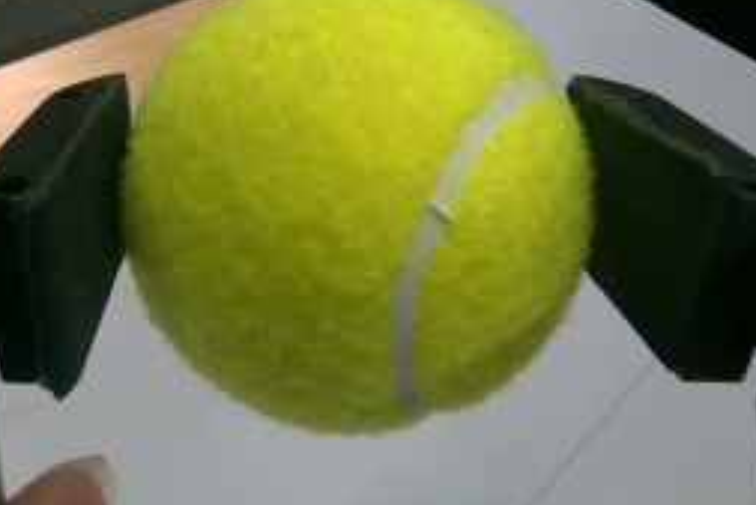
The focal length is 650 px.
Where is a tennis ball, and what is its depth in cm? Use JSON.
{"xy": [360, 159], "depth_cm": 7.7}
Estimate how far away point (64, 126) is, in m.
0.090
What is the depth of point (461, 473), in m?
0.267
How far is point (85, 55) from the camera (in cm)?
45.9
